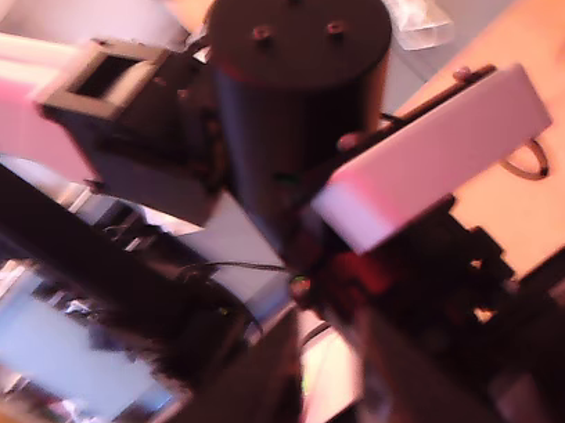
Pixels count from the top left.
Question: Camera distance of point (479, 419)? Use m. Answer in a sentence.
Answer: The camera depth at point (479, 419) is 0.086 m.

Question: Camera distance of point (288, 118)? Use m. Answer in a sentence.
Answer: The camera depth at point (288, 118) is 0.194 m.

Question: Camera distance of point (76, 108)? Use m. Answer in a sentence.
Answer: The camera depth at point (76, 108) is 0.268 m.

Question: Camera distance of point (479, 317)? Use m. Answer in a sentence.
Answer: The camera depth at point (479, 317) is 0.223 m.

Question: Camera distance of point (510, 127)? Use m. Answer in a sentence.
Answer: The camera depth at point (510, 127) is 0.178 m.

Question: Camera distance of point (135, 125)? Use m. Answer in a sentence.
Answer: The camera depth at point (135, 125) is 0.257 m.

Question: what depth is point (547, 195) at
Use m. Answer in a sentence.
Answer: The depth of point (547, 195) is 0.490 m.

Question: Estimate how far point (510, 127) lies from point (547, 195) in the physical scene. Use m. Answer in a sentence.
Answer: Point (547, 195) and point (510, 127) are 0.345 m apart.

